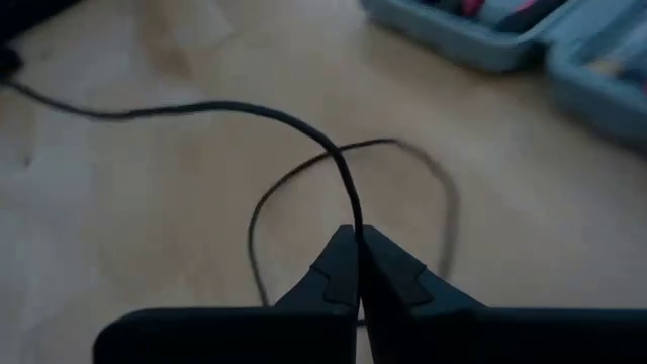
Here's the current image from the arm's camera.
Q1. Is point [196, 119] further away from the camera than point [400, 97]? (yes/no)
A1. yes

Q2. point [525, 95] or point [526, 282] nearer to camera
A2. point [526, 282]

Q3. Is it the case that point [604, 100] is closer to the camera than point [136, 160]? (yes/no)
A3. yes

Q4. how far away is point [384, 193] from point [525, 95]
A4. ~83 mm

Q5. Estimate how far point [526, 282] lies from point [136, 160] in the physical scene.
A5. ~214 mm

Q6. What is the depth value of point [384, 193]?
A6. ~148 mm

